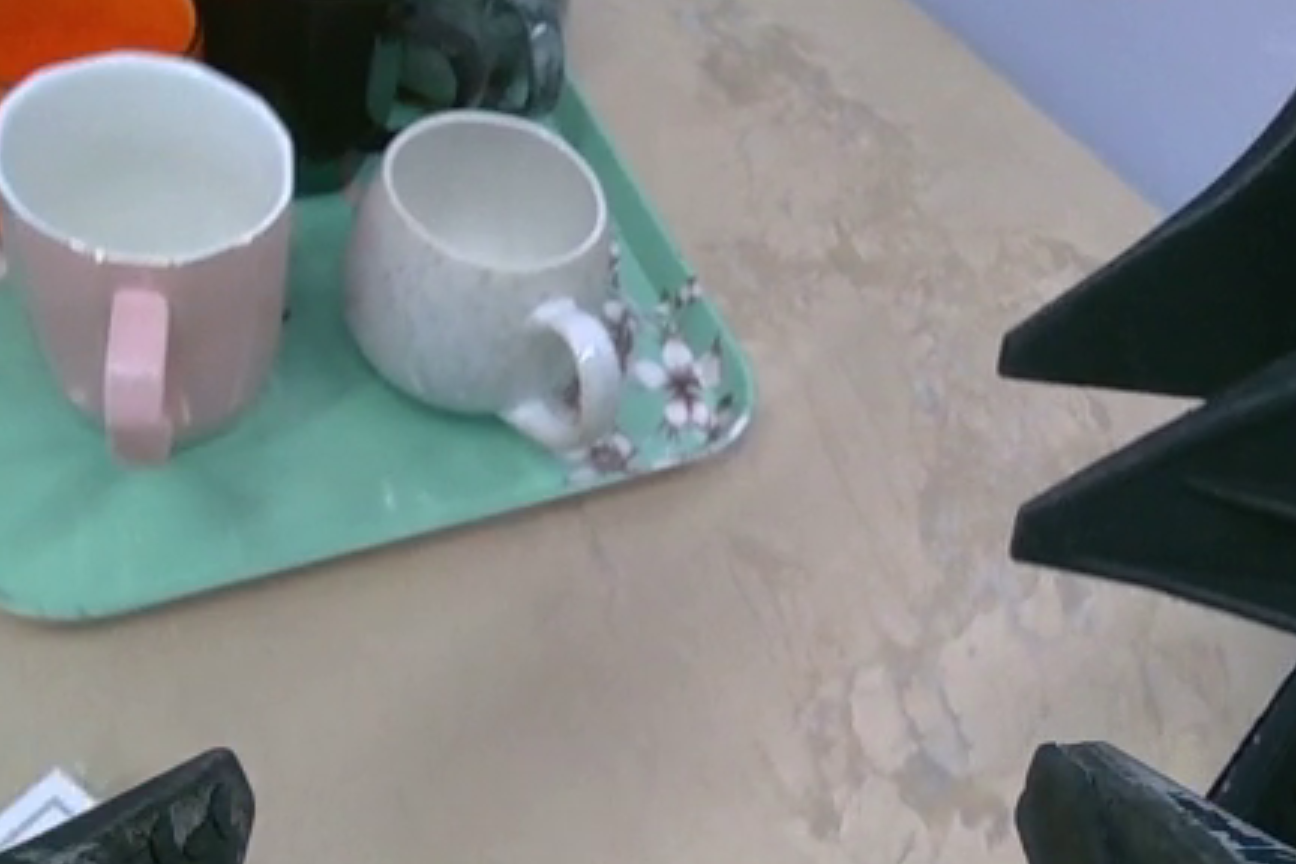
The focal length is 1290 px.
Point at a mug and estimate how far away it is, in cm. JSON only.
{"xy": [142, 160], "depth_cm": 39.7}
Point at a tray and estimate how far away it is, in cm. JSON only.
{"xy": [70, 535], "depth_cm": 42.1}
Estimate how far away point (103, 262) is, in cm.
34.8
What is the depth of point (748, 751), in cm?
46.7
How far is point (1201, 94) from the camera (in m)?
0.747
